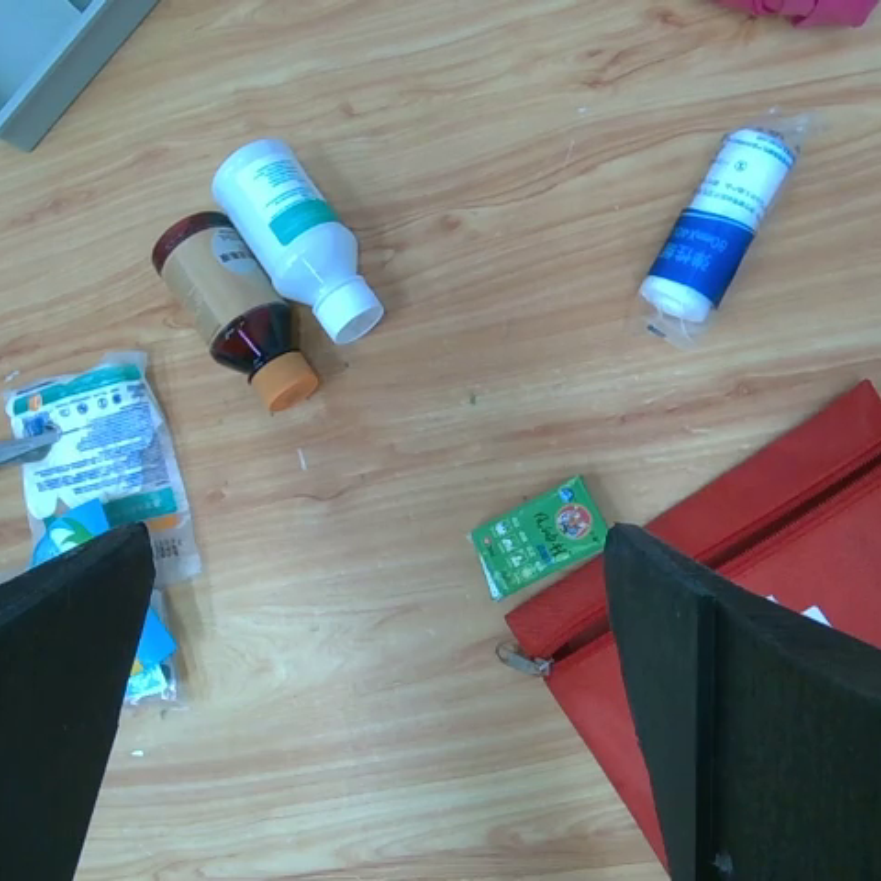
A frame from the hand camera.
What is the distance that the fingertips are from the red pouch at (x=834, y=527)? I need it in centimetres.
The red pouch at (x=834, y=527) lies roughly 25.3 cm from the fingertips.
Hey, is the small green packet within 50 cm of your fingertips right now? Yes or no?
yes
